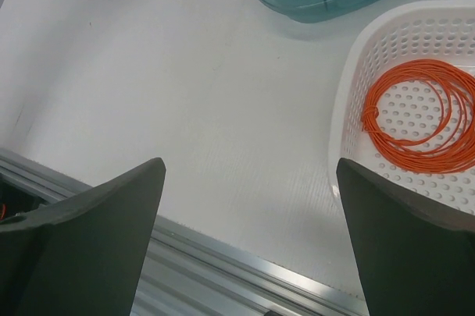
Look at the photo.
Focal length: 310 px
Euclidean distance to the neat bright-orange coil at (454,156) from fingertips:
11.1 inches
forward distance from fingertips along the gripper's pointing direction to the white basket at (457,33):
7.8 inches
the white basket left or right of hand:
right
